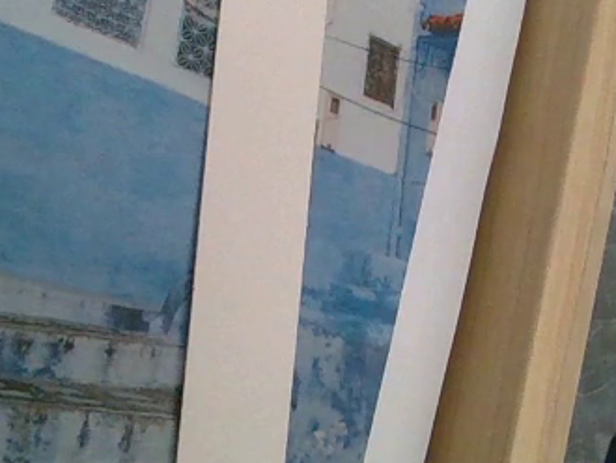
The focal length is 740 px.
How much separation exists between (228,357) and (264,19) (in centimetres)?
6.7

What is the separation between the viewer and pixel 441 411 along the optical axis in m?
0.176

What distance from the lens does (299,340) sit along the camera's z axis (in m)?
0.155

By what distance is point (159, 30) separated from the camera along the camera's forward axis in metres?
0.131

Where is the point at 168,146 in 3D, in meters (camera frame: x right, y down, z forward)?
(-0.026, -0.016, 0.134)

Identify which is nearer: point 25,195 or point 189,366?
point 25,195

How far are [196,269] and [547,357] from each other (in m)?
0.080

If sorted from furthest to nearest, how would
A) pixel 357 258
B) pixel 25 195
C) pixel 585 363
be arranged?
pixel 585 363, pixel 357 258, pixel 25 195

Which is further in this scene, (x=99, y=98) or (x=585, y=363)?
(x=585, y=363)

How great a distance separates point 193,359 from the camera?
140mm

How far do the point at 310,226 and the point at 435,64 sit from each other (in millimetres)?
51

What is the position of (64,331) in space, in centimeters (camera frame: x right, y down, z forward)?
(-4.3, 1.7, 12.5)

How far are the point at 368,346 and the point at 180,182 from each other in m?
0.059

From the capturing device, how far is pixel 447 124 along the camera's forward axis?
6.91 inches

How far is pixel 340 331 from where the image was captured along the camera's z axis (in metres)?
0.161

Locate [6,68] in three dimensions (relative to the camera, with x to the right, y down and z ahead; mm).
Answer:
(-50, -27, 116)

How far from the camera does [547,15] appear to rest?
0.179 meters

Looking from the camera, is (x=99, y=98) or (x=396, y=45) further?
(x=396, y=45)

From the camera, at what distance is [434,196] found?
0.174 meters

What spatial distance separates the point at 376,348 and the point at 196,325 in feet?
0.150

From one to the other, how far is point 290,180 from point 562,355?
73 mm

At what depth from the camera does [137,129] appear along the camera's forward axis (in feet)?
0.428

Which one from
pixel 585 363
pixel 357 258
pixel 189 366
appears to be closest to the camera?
pixel 189 366
